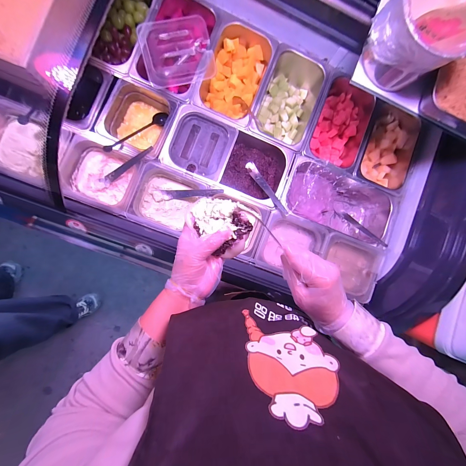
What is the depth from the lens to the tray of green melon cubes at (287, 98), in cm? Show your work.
Opposite edges: (304, 55), (273, 139)
Physical span across the view: about 26.5 cm
Apparent span = sqrt((304 - 273)^2 + (139 - 55)^2) = 90 px
Focal length: about 220 px
Distance = focal length * physical span / apparent span = 220 * 26.5 / 90 = 64.8 cm
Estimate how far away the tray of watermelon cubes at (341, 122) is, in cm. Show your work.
Opposite edges: (348, 78), (318, 158)
Physical span across the view: about 25.7 cm
Apparent span = sqrt((348 - 318)^2 + (158 - 78)^2) = 85 px
Distance = focal length * physical span / apparent span = 220 * 25.7 / 85 = 66.5 cm
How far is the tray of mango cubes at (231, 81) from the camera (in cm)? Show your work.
Opposite edges: (251, 29), (226, 117)
Physical span across the view: about 25.7 cm
Apparent span = sqrt((251 - 226)^2 + (117 - 29)^2) = 91 px
Distance = focal length * physical span / apparent span = 220 * 25.7 / 91 = 62.1 cm
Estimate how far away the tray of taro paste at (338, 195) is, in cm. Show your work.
Opposite edges: (290, 179), (389, 219)
Physical span across the view: about 32.6 cm
Apparent span = sqrt((389 - 290)^2 + (219 - 179)^2) = 107 px
Distance = focal length * physical span / apparent span = 220 * 32.6 / 107 = 67.0 cm
